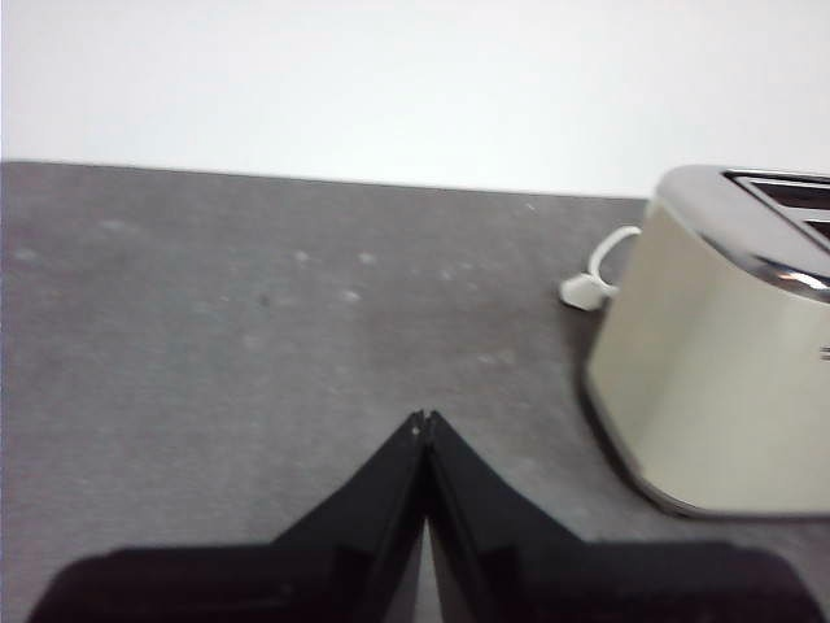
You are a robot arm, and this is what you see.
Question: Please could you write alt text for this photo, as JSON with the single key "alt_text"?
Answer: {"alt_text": "A cream toaster with a metallic top on a dark grey surface, with a white cord and plug behind it and a black gripper in the foreground."}

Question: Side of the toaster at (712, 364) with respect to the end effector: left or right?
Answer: right

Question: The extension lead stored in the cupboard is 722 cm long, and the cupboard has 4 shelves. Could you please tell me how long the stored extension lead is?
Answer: 722 cm

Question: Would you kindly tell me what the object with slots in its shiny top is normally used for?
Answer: It is normally used for browning slices of bread.

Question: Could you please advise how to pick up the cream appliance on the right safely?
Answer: Unplugged and cool, with a wide grip

